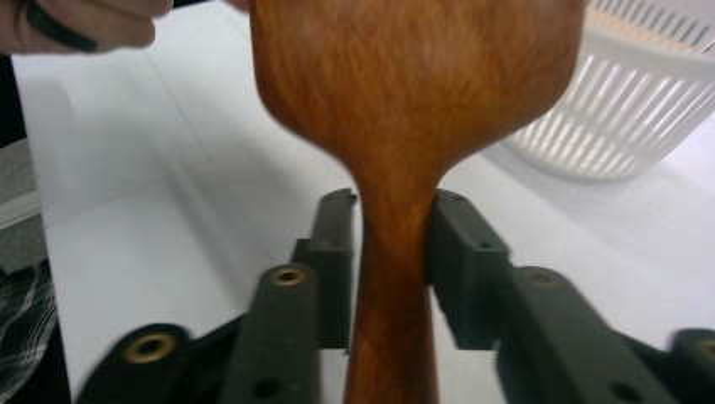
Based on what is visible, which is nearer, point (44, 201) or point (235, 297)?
point (235, 297)

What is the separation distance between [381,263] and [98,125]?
298 millimetres

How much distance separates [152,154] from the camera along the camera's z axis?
26.8 cm

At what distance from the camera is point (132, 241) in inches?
8.73

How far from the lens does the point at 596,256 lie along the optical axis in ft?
0.70

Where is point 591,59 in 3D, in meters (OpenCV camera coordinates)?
(0.125, -0.076, 0.193)

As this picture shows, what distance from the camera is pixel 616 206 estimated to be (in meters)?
0.24

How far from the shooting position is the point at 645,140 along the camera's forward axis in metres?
0.21

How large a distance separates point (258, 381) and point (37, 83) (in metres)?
0.40

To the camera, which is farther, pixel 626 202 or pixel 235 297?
pixel 626 202

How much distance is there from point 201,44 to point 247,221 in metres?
0.23

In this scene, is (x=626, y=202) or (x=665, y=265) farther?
(x=626, y=202)

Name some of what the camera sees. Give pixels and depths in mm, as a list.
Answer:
- handle (393, 278): 87 mm

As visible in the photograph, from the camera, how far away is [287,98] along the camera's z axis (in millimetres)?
87

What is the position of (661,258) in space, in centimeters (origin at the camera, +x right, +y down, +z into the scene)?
(17.9, 3.3, 21.3)

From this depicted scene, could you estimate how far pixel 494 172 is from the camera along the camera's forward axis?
256 millimetres

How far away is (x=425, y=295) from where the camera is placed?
90 mm

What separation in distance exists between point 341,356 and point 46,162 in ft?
0.83
